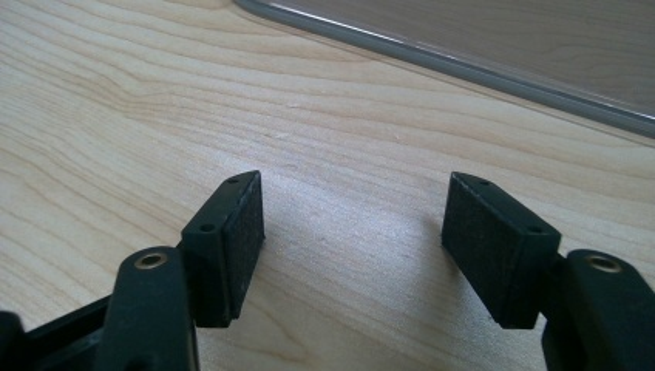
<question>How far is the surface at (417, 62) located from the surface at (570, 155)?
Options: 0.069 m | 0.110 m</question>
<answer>0.069 m</answer>
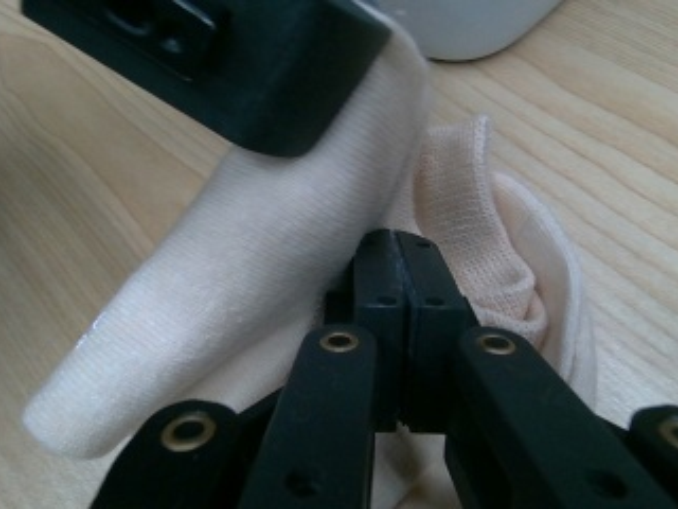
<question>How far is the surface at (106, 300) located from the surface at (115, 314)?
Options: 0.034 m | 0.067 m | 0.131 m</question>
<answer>0.067 m</answer>
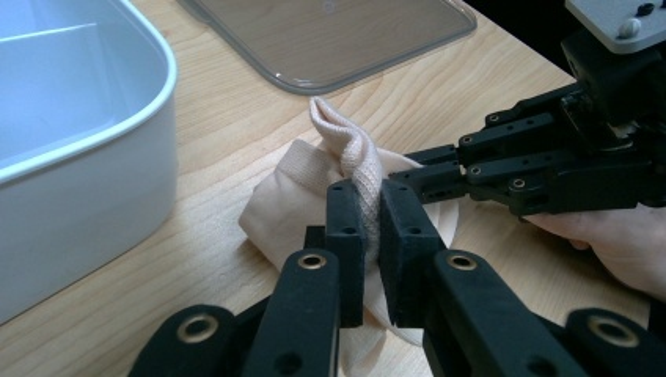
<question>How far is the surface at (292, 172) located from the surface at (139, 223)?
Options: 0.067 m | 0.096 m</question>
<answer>0.067 m</answer>
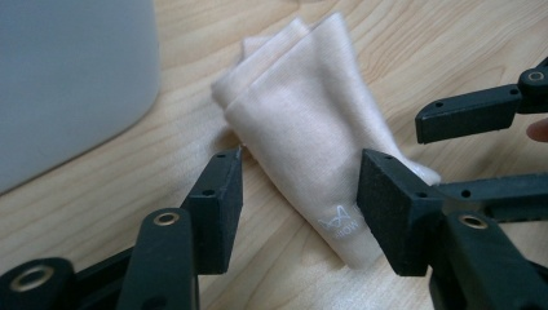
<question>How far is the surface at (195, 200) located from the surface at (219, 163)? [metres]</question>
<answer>0.020 m</answer>
